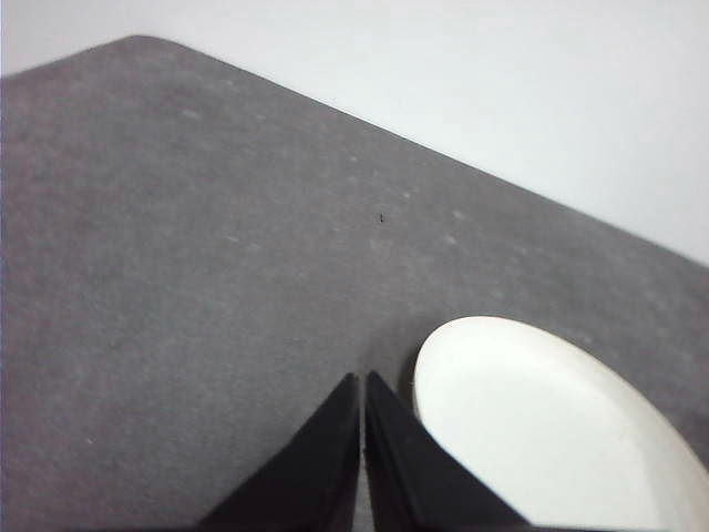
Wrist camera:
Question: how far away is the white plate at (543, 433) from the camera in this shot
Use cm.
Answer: 32.1 cm

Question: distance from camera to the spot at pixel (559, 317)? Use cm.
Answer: 46.2 cm

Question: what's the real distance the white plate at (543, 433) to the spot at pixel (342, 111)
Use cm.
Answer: 50.5 cm

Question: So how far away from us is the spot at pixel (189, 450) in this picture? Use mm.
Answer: 221 mm

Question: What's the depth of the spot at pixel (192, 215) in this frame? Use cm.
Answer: 36.0 cm

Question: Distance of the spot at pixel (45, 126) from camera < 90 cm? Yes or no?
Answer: yes

